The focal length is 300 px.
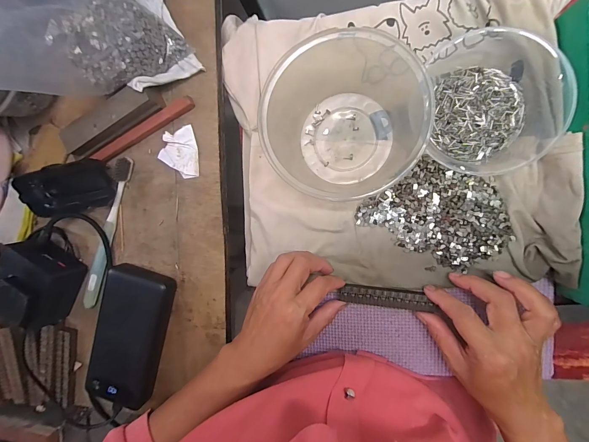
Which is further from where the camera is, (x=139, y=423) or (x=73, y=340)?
(x=73, y=340)

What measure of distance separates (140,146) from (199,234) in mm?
118

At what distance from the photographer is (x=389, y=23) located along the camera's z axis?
1.012 feet

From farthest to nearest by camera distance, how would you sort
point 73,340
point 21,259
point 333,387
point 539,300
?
point 73,340 > point 21,259 > point 333,387 > point 539,300

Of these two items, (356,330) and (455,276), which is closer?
(455,276)

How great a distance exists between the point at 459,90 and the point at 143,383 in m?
0.45

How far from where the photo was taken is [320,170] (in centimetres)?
32.9

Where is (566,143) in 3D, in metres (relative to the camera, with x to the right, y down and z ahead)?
(0.230, -0.066, 0.251)

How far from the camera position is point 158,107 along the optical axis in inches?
12.22

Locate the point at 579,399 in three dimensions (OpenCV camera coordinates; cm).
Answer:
(92.9, 57.9, 96.6)

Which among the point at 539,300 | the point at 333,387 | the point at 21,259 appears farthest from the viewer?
the point at 21,259

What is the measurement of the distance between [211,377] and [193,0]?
38.9cm

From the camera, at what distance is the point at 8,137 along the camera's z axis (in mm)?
349

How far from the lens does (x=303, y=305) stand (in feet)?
0.90

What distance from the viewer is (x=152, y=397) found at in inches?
13.91

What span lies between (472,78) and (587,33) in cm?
8.0

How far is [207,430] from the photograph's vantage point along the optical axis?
238 millimetres

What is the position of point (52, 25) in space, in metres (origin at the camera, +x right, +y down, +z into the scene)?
(-0.177, -0.142, 0.216)

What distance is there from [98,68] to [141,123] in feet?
0.20

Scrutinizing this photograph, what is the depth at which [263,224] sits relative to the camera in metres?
0.34

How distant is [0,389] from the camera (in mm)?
380

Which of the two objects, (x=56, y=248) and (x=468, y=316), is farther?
(x=56, y=248)

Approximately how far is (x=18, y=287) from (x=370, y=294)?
0.36 m
